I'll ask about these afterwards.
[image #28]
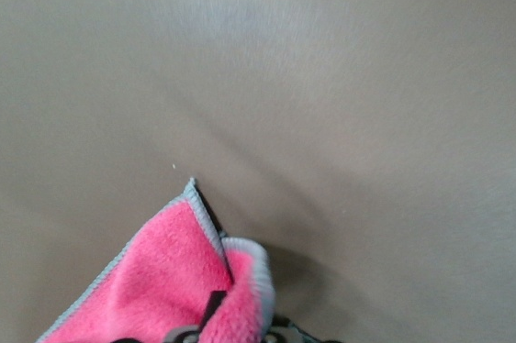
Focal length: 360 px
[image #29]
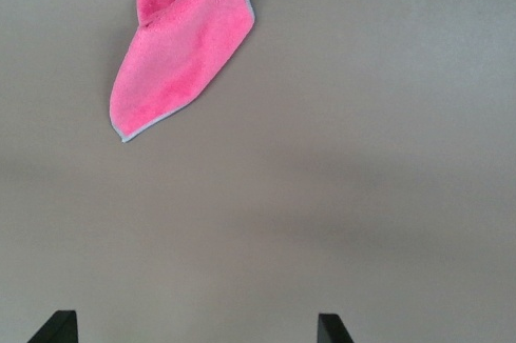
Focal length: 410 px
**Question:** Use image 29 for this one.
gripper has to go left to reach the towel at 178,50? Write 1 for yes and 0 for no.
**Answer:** 1

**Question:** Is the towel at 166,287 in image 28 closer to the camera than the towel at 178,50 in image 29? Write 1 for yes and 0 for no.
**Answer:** 1

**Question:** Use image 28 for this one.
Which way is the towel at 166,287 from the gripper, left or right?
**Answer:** Left.

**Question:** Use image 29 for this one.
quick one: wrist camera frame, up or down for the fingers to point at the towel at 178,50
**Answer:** Up.

